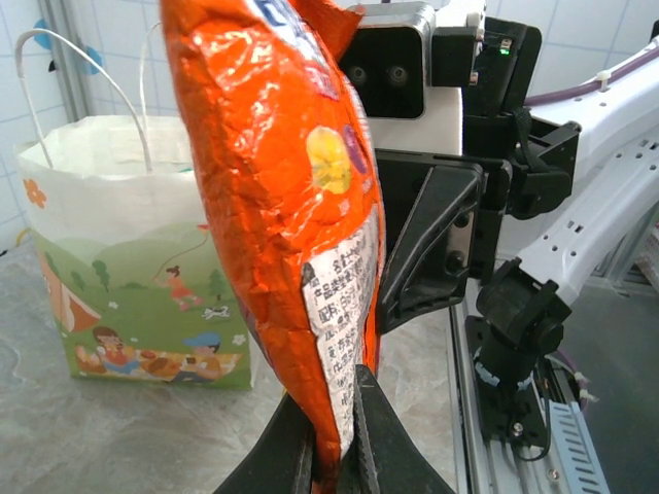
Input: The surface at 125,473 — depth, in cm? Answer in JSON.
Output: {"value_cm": 37.0}
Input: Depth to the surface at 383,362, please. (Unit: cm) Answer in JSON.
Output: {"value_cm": 51.3}
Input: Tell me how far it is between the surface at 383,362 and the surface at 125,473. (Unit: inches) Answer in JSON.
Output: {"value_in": 11.9}
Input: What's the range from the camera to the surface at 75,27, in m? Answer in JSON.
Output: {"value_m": 0.701}
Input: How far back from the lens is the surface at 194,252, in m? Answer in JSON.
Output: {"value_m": 0.350}
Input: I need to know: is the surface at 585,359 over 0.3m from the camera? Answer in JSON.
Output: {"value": true}
